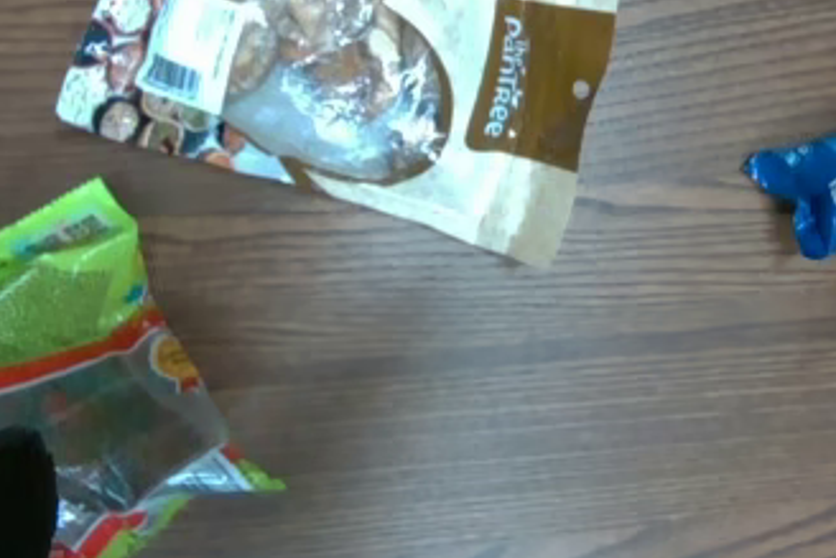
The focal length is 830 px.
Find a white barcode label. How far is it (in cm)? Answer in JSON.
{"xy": [187, 54], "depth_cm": 34.1}
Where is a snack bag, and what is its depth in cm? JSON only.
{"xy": [363, 67], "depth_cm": 35.5}
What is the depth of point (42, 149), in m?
0.361
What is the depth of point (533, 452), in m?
0.387
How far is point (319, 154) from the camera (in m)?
0.362
